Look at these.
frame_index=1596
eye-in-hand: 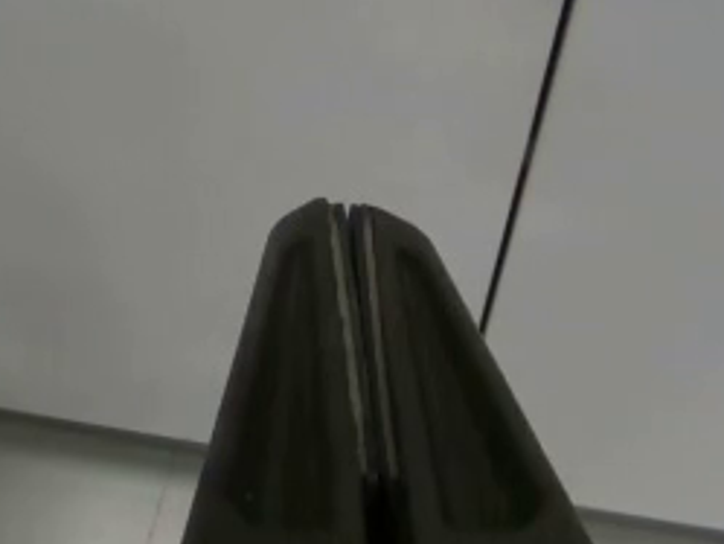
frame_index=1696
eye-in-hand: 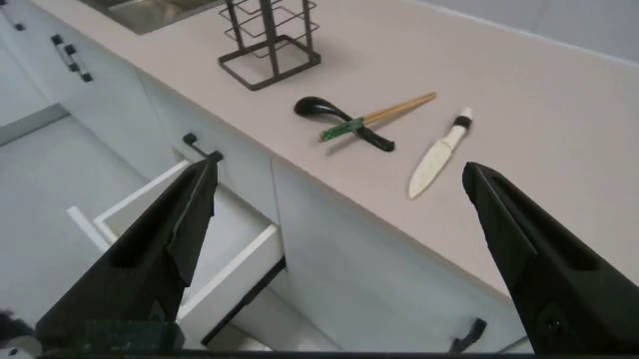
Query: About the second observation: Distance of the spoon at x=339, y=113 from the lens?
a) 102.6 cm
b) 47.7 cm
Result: b)
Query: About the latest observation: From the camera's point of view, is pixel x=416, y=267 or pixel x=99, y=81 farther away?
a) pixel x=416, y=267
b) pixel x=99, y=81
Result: b)
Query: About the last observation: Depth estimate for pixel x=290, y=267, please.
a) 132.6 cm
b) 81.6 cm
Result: b)
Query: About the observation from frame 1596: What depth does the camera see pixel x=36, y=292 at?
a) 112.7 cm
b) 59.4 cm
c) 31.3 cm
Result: b)
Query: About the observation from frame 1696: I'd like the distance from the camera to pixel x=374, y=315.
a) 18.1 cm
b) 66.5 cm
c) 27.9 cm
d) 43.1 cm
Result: b)
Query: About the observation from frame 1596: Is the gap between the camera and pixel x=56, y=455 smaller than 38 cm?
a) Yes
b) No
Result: b)
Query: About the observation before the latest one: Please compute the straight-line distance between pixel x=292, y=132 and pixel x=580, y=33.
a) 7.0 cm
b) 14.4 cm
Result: b)
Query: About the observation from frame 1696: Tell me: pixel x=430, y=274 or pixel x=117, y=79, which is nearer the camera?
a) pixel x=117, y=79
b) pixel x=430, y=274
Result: b)
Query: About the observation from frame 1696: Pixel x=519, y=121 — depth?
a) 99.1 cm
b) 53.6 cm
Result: b)
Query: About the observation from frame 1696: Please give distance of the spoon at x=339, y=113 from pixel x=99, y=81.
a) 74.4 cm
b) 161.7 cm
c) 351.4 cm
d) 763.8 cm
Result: a)
